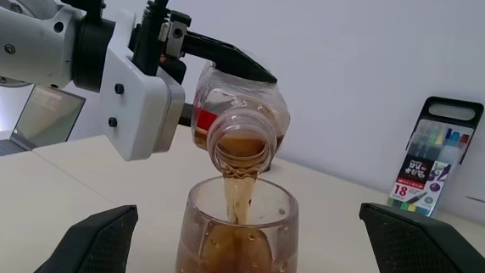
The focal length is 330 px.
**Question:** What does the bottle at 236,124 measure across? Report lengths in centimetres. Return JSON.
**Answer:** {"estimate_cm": 5.1}

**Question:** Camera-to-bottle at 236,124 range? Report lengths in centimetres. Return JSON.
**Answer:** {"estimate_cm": 16.3}

